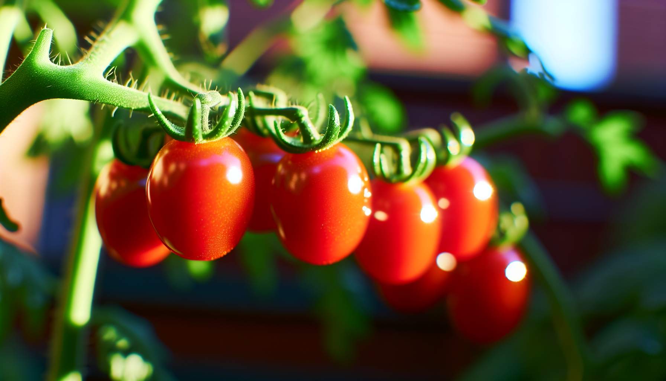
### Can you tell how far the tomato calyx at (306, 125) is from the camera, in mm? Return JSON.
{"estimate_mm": 187}

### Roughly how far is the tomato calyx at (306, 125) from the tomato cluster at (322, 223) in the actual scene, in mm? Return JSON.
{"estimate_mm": 27}

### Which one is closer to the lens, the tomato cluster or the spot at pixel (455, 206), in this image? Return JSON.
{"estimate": "tomato cluster"}

